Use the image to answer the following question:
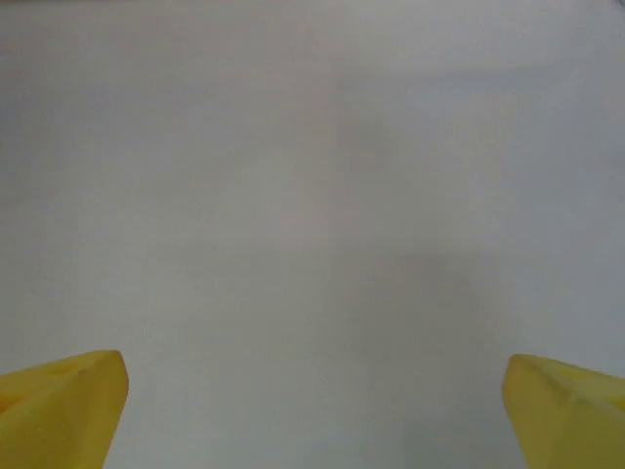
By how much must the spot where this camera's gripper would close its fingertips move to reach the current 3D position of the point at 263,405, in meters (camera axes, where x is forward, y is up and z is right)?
(0.069, -0.039, -0.022)

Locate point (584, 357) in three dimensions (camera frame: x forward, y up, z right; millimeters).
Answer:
(167, -54, 120)

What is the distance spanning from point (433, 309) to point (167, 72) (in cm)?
25.5

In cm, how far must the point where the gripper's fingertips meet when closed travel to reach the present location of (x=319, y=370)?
8.0

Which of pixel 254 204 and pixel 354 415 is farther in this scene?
pixel 254 204

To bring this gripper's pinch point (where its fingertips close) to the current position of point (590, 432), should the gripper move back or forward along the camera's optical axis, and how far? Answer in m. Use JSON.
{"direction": "back", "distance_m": 0.027}

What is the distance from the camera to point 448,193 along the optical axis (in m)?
0.22

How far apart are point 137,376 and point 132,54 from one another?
257 mm

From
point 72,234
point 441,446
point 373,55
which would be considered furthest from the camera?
point 373,55

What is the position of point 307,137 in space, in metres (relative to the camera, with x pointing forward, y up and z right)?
(0.246, 0.062, -0.002)

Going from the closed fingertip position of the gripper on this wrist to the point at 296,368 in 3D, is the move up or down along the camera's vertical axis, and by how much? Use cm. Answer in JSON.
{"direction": "down", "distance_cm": 2.6}

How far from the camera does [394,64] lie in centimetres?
28.3

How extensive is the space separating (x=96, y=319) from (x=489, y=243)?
202 mm

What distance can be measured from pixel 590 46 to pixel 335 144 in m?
0.21

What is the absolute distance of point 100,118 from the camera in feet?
0.87

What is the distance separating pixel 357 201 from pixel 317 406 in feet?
0.36

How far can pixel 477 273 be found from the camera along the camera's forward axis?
7.48 inches

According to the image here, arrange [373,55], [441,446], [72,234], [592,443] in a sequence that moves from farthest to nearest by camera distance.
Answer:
[373,55]
[72,234]
[441,446]
[592,443]

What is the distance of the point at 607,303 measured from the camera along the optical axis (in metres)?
0.18

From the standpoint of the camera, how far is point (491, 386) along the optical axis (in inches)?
6.39

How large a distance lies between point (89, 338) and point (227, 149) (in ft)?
0.43

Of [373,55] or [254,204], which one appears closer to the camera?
[254,204]

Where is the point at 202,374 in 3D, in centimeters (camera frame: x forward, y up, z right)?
(17.1, -6.3, -4.8)

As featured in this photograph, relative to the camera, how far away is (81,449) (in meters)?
0.08

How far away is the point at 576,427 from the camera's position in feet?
0.23

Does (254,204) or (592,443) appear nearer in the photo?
(592,443)

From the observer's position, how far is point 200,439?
15.7 centimetres
